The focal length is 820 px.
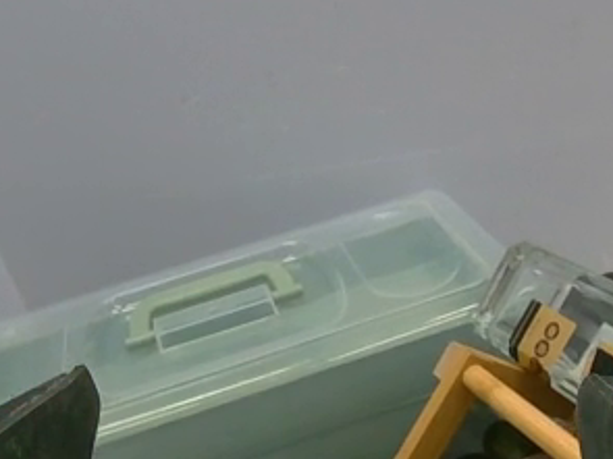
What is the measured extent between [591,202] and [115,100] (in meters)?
0.39

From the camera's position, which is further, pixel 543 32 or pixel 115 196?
pixel 115 196

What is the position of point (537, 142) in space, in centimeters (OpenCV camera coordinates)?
(18.2, -6.9, 63.7)

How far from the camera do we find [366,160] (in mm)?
665

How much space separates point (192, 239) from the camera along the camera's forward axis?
0.72 m

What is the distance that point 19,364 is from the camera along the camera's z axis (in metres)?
0.55

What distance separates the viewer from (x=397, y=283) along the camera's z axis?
1.735 ft

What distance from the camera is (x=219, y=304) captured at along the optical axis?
0.56 meters

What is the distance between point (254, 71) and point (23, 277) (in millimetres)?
296

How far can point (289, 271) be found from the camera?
583 mm

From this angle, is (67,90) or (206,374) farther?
(67,90)

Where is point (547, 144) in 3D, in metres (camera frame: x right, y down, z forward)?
(0.191, -0.067, 0.637)

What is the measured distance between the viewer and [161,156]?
0.69 metres

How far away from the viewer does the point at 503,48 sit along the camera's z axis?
24.05 inches

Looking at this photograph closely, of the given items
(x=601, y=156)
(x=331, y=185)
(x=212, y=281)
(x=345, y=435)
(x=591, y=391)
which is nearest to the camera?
(x=591, y=391)

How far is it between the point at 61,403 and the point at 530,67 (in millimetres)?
543

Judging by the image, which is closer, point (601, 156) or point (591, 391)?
point (591, 391)

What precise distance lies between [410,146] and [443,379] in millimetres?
286

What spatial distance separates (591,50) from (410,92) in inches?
5.44

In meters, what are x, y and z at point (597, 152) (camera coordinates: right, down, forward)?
(0.231, -0.061, 0.634)

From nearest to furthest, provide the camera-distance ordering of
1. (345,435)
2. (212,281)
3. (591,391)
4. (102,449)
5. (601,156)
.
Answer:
1. (591,391)
2. (102,449)
3. (345,435)
4. (212,281)
5. (601,156)

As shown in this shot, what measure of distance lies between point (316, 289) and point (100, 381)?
0.15m

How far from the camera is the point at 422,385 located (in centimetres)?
50.6
